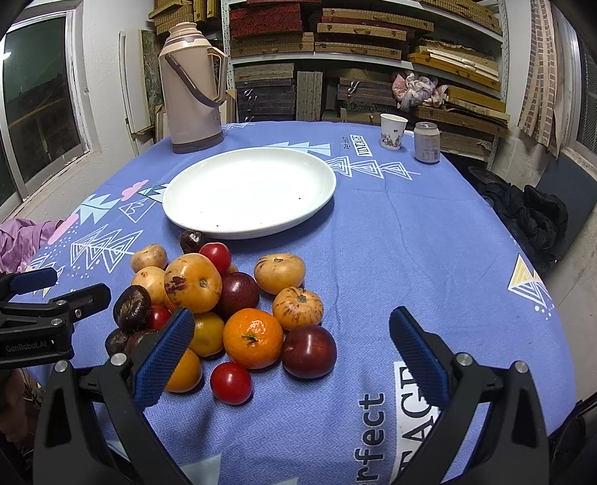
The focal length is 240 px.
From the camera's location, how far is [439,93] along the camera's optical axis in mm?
1051

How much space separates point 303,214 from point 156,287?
0.168 meters

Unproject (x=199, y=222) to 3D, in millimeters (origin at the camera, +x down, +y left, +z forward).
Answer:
(-26, 132, 296)

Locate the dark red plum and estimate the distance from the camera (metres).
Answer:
(308, 352), 0.144 metres

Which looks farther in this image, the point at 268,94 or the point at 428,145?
the point at 268,94

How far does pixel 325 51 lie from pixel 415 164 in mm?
1133

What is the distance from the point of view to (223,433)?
11.7 centimetres

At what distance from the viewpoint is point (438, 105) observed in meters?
1.075

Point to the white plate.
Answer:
(252,193)

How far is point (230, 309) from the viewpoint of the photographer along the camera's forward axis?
0.176 meters

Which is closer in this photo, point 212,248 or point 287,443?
point 287,443

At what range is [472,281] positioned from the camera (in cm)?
21.8

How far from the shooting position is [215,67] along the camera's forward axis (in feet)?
1.542

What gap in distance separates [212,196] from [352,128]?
1.770ft

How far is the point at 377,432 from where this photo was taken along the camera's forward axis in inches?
4.58

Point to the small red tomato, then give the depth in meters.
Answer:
[231, 382], 0.131 meters

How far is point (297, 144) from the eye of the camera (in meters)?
0.554

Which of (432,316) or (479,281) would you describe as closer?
(432,316)

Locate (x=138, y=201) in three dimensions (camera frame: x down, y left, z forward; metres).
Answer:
(-0.077, 0.301, 0.369)

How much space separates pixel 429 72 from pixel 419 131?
1130mm
